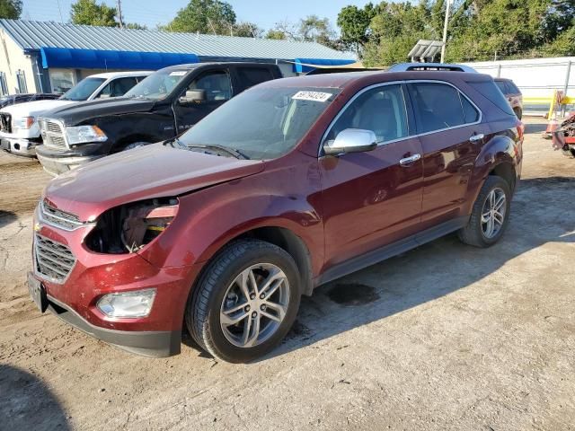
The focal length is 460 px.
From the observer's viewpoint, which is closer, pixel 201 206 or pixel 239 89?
pixel 201 206

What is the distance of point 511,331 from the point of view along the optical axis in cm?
338

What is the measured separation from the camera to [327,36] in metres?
67.4

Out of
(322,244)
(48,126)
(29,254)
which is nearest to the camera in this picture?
(322,244)

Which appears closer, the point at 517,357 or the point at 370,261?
the point at 517,357

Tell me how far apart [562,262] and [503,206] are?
83cm

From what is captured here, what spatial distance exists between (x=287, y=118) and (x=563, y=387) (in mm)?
2624

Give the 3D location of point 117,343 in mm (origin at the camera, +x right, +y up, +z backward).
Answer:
(-992, -746, -2682)

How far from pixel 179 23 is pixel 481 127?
81480mm

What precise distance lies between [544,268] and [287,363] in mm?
2925

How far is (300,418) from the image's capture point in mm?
2557

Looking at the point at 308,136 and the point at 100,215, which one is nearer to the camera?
the point at 100,215

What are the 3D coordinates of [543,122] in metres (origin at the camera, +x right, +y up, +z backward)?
(10.85, 3.95, -19.55)

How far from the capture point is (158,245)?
260 centimetres

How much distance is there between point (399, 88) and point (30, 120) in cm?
846

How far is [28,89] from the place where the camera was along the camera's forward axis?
83.7ft

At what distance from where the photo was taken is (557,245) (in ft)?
16.8

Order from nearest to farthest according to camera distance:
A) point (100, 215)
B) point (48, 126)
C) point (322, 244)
point (100, 215) → point (322, 244) → point (48, 126)

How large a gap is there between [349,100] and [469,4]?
43444 mm

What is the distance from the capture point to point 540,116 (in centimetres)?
2212

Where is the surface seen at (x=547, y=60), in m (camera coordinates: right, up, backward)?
(13.17, 7.85, -23.31)

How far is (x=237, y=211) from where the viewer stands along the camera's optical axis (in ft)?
9.29

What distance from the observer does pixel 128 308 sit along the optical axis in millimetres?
2637
